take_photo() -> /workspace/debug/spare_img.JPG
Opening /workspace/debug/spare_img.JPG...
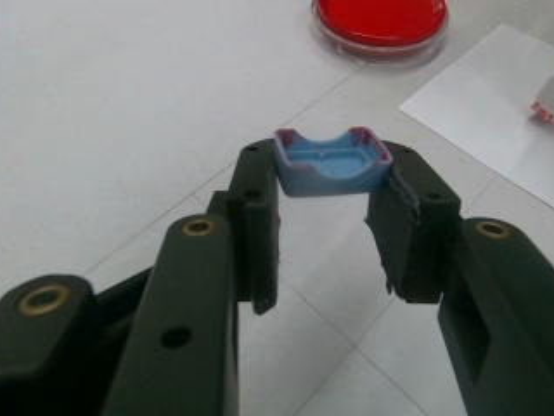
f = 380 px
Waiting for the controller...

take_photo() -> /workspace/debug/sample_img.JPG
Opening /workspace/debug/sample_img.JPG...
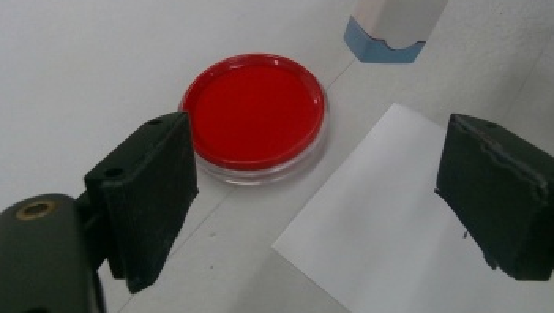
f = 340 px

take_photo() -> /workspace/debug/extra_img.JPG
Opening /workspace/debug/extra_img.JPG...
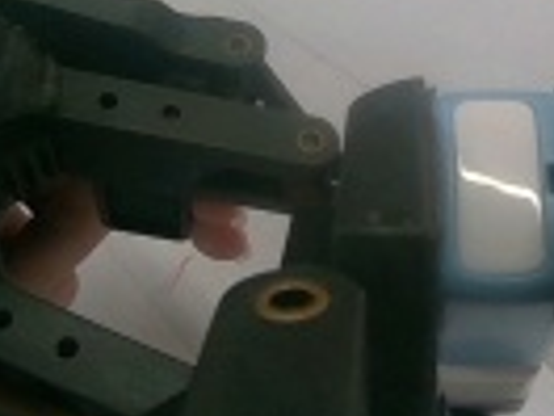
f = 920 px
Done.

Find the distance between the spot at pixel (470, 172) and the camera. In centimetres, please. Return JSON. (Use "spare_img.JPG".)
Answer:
{"answer_cm": 16.7}
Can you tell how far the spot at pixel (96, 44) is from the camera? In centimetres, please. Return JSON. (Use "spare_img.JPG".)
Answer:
{"answer_cm": 22.8}
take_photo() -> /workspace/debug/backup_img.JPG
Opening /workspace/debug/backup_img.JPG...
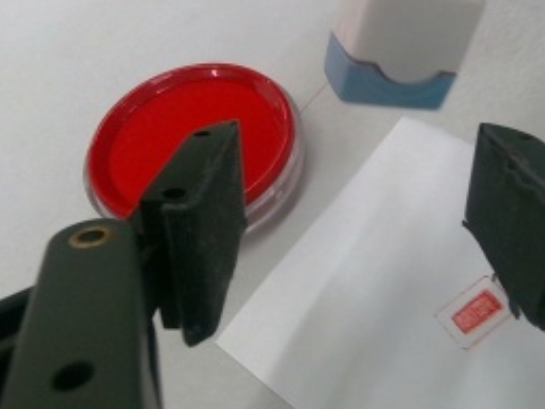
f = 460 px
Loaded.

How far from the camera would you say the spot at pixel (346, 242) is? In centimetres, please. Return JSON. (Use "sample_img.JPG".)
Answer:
{"answer_cm": 15.4}
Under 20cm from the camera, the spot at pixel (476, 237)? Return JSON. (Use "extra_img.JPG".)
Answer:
{"answer": true}
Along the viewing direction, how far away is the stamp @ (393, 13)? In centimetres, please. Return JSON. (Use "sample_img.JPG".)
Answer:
{"answer_cm": 9.6}
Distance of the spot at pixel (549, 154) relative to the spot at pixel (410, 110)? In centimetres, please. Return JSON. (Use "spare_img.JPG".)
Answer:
{"answer_cm": 6.9}
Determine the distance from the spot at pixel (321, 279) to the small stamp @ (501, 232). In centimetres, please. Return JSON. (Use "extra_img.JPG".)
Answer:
{"answer_cm": 2.2}
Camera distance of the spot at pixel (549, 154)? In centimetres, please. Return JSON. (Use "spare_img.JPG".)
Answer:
{"answer_cm": 17.0}
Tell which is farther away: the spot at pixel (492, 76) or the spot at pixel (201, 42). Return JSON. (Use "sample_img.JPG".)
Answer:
{"answer": "spot at pixel (201, 42)"}
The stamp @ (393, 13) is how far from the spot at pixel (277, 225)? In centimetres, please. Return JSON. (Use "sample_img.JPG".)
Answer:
{"answer_cm": 10.3}
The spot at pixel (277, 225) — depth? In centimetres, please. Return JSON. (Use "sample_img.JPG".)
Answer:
{"answer_cm": 16.1}
